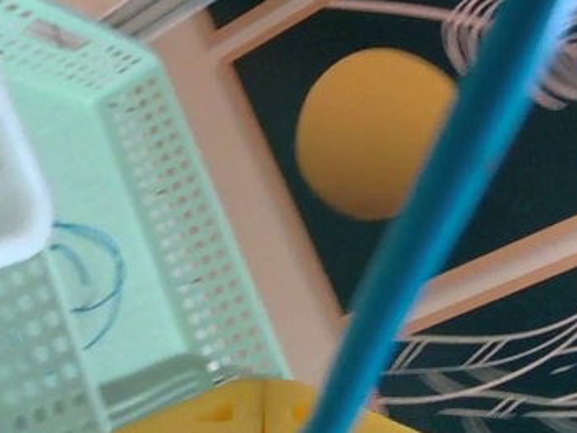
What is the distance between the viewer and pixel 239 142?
730 millimetres

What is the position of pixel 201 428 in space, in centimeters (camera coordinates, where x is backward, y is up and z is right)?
(-7.7, -2.5, -1.0)

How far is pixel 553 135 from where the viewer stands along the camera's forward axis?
2.042 feet

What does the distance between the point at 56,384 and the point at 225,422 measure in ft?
0.973

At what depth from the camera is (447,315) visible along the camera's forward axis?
652 millimetres

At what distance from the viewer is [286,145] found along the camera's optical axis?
712 mm

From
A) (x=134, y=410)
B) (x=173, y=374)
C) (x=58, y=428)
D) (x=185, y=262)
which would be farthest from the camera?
(x=185, y=262)

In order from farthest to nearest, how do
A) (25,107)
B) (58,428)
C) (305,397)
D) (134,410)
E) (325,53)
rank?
1. (325,53)
2. (25,107)
3. (134,410)
4. (58,428)
5. (305,397)

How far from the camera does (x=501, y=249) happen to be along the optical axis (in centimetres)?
63.6

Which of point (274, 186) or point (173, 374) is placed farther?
point (274, 186)

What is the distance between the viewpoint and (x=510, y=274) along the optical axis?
63.4 cm

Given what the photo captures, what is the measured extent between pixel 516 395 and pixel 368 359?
63.6 cm

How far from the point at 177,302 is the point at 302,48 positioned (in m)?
0.309

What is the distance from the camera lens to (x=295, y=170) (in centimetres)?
70.8

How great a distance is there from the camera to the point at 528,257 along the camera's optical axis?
0.628 meters

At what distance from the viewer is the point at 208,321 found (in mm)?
586

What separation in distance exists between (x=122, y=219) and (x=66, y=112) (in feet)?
0.358

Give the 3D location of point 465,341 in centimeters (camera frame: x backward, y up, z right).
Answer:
(-64.6, -12.0, 17.0)

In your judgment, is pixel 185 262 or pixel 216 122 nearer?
pixel 185 262

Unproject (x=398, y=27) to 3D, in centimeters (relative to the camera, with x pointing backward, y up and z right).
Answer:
(-67.3, 19.8, 11.4)

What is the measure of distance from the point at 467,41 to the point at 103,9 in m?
0.408
